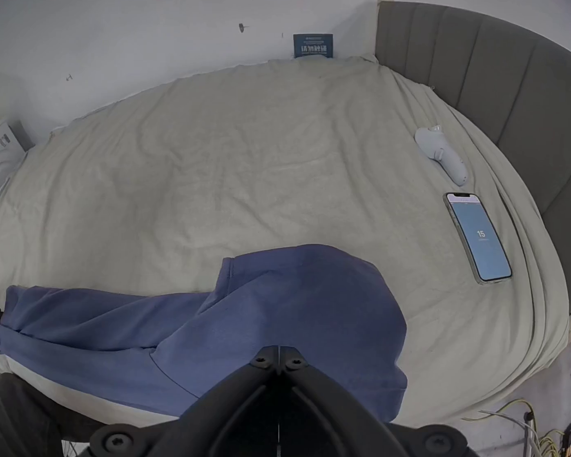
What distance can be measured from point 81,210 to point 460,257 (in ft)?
2.050

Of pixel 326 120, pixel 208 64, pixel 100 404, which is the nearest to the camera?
pixel 100 404

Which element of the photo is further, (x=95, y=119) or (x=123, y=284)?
(x=95, y=119)

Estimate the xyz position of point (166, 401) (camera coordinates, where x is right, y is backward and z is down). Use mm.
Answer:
(-113, -158, 160)

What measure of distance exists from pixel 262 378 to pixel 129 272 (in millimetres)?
266

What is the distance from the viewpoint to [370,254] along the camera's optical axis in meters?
0.251

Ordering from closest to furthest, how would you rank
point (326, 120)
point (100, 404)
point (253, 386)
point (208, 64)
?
point (253, 386) < point (100, 404) < point (326, 120) < point (208, 64)

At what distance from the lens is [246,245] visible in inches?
10.60

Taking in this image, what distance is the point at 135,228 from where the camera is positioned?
297 millimetres

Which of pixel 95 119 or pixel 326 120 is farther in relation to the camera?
pixel 95 119

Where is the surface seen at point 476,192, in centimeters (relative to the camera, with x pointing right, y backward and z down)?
(30.6, -29.1, -6.4)

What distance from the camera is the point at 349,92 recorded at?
0.501 m

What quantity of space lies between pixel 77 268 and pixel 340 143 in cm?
47.5

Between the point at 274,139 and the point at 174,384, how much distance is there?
1.259 feet

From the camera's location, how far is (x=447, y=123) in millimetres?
381

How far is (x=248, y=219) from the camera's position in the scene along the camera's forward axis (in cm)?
29.2

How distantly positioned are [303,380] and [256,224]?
0.226 m

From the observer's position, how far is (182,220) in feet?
0.980

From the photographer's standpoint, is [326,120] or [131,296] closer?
[131,296]

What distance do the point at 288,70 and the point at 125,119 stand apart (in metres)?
0.561

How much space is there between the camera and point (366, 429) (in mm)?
44

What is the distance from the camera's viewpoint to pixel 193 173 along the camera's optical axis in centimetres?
35.5

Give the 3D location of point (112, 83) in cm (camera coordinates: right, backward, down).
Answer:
(-87.3, -83.2, -78.1)
